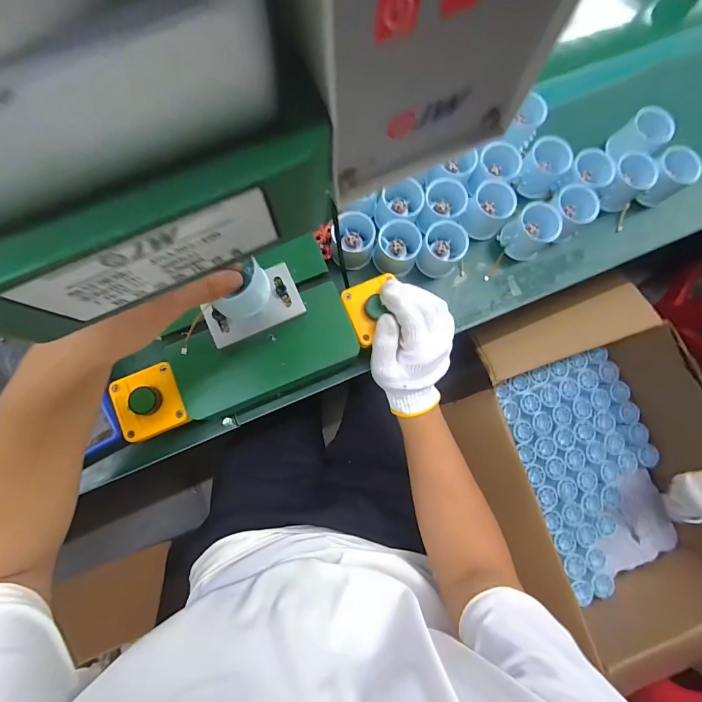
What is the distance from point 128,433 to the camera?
365 mm

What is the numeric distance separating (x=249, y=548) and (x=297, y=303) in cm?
34.0

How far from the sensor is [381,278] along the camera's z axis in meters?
0.404

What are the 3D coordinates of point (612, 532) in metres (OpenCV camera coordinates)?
(0.655, 0.455, 0.895)

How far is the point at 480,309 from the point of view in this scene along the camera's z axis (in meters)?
0.463

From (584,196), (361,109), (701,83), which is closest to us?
(361,109)

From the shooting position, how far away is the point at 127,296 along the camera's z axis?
0.127 meters

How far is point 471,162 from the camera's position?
1.476ft

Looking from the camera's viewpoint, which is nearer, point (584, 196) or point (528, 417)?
point (584, 196)

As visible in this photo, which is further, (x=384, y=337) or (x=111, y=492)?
(x=111, y=492)

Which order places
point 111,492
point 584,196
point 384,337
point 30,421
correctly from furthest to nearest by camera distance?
point 111,492
point 584,196
point 384,337
point 30,421

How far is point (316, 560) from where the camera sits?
439mm

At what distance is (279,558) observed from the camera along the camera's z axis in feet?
1.479

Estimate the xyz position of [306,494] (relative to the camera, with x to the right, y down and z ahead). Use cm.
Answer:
(-7.2, 22.9, 57.0)

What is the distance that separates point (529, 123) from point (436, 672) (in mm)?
612

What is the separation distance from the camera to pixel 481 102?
5.43 inches

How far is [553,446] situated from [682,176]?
0.657 m

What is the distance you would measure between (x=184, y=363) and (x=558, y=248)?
1.606 ft

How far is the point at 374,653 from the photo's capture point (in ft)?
1.048

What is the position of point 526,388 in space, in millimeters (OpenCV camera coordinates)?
(460, 98, 936)

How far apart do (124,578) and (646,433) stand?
1.422m

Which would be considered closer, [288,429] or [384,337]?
[384,337]

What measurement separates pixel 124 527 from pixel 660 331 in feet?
4.867
